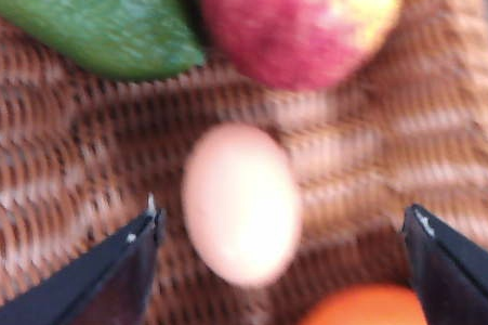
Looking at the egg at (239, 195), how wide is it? ~0.045m.
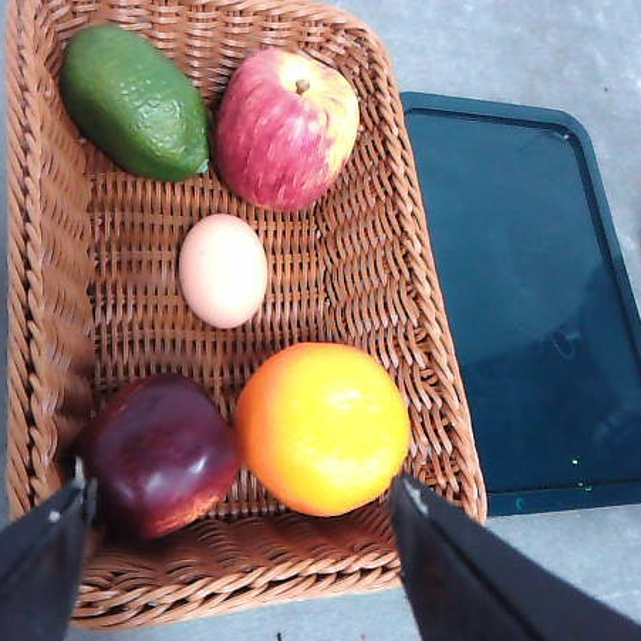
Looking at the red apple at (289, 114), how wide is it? ~0.067m.
